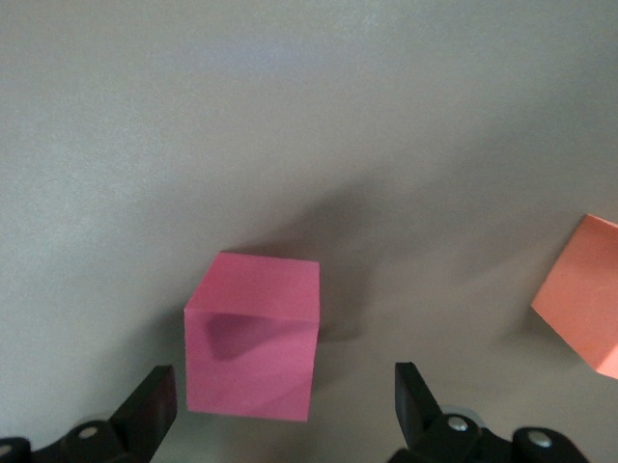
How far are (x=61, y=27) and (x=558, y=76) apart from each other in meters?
0.24

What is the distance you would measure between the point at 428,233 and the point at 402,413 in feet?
0.34

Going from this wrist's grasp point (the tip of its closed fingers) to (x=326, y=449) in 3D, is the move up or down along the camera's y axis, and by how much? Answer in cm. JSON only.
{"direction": "down", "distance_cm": 9.6}

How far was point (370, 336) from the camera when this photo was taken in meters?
0.23

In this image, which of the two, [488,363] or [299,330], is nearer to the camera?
[299,330]

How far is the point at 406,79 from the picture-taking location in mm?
180

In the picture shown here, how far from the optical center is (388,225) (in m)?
0.21

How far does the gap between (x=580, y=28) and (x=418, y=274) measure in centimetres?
14.2

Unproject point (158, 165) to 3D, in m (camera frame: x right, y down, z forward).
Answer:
(-0.080, -0.036, 0.196)

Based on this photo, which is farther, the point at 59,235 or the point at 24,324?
the point at 24,324

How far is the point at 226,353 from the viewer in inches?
6.25

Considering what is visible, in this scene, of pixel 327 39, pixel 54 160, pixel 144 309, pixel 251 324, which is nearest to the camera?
pixel 251 324

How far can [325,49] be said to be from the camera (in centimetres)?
17.6

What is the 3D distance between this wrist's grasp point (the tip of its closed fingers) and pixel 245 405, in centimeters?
2.7

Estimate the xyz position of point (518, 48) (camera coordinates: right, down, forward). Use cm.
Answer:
(9.7, -8.7, 17.4)

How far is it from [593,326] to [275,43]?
0.20 metres

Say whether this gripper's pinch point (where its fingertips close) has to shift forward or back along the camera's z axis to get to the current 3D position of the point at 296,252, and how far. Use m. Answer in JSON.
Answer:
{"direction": "forward", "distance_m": 0.050}

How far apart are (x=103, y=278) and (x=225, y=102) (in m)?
0.13

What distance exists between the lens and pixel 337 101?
18.4 centimetres

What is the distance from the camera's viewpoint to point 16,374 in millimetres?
247

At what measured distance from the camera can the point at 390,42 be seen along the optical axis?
0.17 metres

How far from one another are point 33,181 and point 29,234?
0.107 ft

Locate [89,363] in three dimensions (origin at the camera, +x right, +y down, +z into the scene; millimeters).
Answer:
(-146, 86, 243)

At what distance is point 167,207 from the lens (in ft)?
0.67

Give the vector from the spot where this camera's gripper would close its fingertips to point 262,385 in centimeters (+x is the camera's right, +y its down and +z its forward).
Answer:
(-1.1, 0.7, 0.0)

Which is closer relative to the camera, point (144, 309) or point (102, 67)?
point (102, 67)

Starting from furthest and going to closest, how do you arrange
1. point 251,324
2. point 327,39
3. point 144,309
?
point 144,309 → point 327,39 → point 251,324
